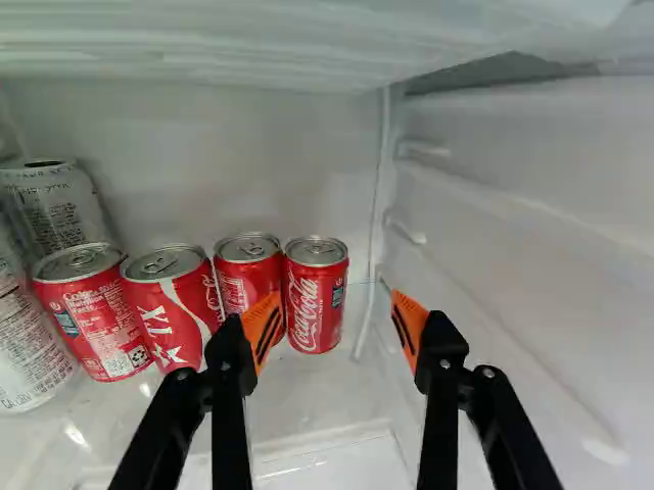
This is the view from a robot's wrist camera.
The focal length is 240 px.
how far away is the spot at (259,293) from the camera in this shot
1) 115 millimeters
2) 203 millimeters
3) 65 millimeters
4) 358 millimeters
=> 2)
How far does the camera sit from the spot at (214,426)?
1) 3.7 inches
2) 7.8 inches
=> 1)
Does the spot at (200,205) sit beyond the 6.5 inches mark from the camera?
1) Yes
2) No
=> 1)
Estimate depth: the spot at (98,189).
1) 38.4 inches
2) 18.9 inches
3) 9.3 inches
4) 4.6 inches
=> 3)
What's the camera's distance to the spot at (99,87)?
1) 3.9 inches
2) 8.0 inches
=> 2)
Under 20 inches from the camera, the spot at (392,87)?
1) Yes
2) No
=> 1)
